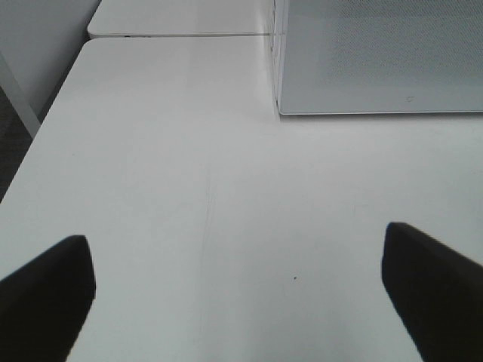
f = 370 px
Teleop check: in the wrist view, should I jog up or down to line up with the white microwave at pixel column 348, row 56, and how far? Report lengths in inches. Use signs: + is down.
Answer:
-1.3
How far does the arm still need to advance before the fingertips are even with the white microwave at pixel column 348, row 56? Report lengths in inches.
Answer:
15.0
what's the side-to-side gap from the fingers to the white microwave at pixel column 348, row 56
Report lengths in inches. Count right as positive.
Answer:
5.5
